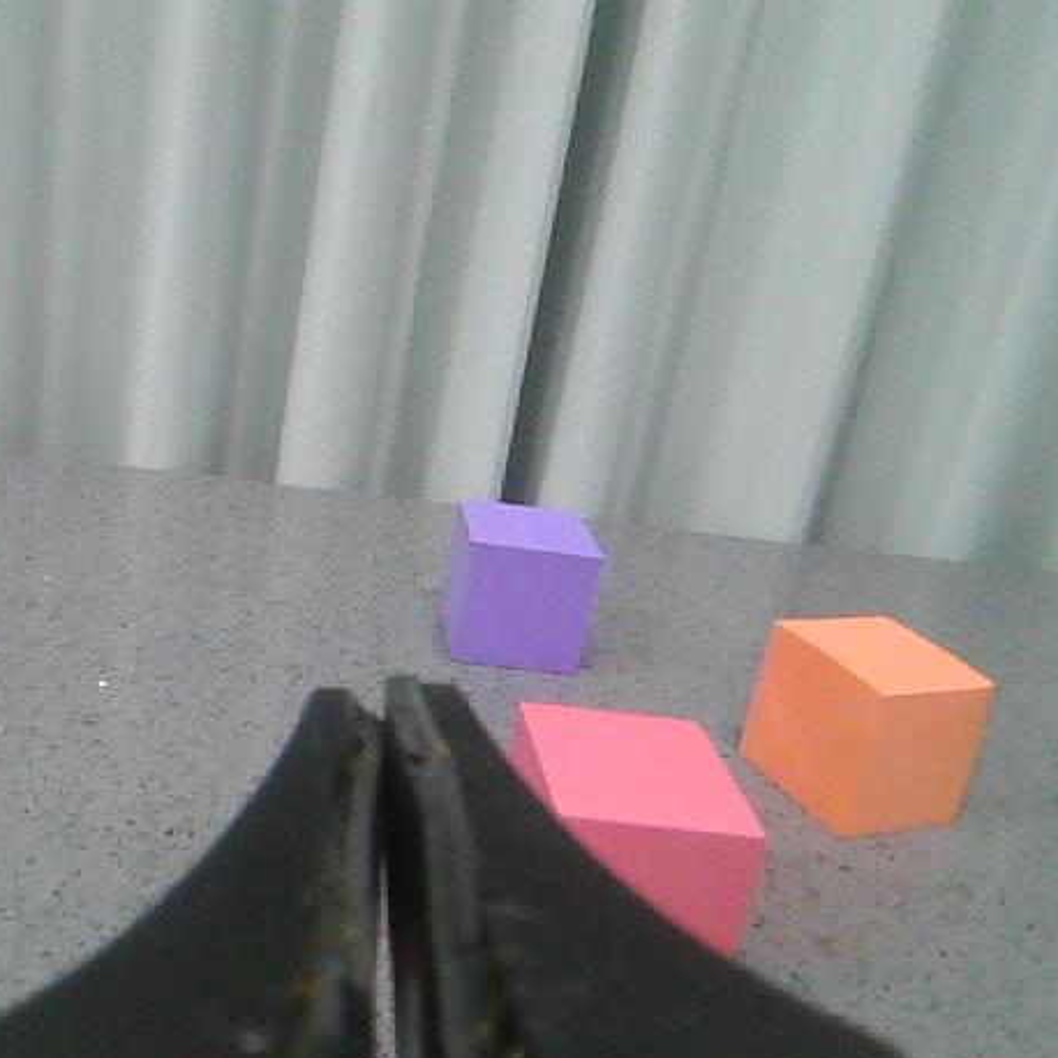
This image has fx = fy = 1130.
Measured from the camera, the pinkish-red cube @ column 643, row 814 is 31.3 centimetres away.
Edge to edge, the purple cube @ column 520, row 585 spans 6.9 centimetres.
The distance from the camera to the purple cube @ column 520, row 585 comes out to 50.9 centimetres.
